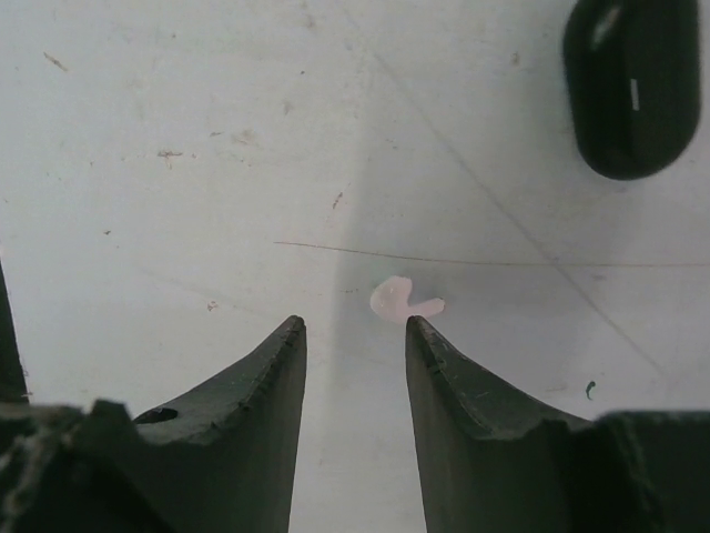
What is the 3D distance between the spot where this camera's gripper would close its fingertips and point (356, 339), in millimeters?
51

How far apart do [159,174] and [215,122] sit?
0.085 ft

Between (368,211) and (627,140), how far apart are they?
0.288 ft

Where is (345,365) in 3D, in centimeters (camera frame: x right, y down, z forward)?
(-0.4, 4.3, 20.5)

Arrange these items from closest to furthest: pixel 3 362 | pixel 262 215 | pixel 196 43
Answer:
1. pixel 196 43
2. pixel 262 215
3. pixel 3 362

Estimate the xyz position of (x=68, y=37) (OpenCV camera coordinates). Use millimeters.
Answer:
(-83, -66, 137)

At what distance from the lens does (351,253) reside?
0.18 metres

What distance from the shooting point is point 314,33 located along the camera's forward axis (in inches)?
5.73

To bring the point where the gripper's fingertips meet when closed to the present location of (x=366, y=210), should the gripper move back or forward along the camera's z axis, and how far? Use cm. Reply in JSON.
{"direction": "forward", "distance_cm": 2.5}

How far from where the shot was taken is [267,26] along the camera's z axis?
143mm

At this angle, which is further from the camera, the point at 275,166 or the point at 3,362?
the point at 3,362

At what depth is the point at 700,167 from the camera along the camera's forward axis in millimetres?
185

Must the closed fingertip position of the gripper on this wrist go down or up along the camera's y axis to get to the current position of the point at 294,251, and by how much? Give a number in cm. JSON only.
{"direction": "up", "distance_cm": 2.4}

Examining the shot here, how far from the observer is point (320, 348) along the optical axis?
0.653 ft

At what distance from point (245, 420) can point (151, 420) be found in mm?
14

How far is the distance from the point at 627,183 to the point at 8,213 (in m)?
0.22

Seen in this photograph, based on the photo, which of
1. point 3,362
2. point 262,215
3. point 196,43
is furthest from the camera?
point 3,362

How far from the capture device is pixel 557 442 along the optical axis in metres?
0.04

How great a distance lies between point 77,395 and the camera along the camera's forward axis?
19.3cm

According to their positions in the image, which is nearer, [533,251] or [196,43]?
[196,43]

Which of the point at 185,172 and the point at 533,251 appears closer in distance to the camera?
the point at 185,172

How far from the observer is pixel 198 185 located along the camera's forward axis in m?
0.16

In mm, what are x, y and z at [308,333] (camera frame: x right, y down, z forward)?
(-19, 27, 195)

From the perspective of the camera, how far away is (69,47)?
0.452 feet

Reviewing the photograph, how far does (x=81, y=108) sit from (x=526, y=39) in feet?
0.47

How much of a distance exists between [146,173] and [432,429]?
0.401 feet

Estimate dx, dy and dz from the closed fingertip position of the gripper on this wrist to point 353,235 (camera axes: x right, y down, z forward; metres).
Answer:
(0.000, -0.029, 0.029)
